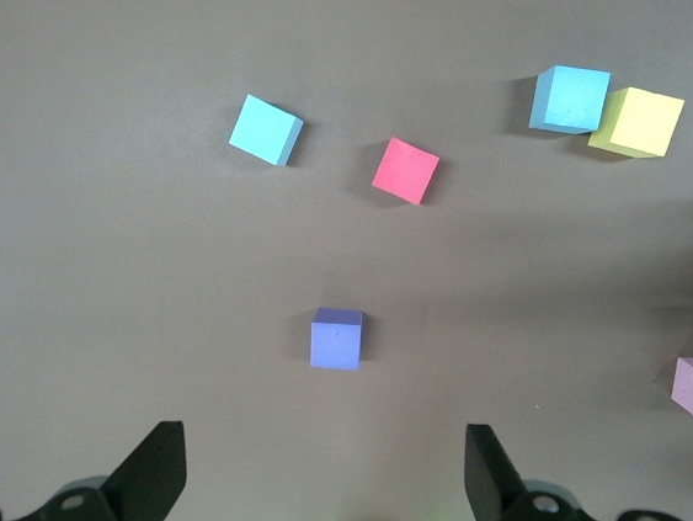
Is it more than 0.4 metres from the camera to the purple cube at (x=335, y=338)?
Yep
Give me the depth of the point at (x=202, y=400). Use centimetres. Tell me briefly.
Seen from the camera, the point at (x=202, y=400) lies at a depth of 68.2 centimetres.
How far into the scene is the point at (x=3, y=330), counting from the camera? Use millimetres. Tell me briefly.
The point at (x=3, y=330) lies at roughly 684 millimetres from the camera.
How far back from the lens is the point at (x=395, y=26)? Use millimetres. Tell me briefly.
From the lens, the point at (x=395, y=26) is about 571 millimetres away.
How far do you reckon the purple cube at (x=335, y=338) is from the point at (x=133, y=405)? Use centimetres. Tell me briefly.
The purple cube at (x=335, y=338) and the point at (x=133, y=405) are 33.5 centimetres apart.
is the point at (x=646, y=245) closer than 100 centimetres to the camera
Yep
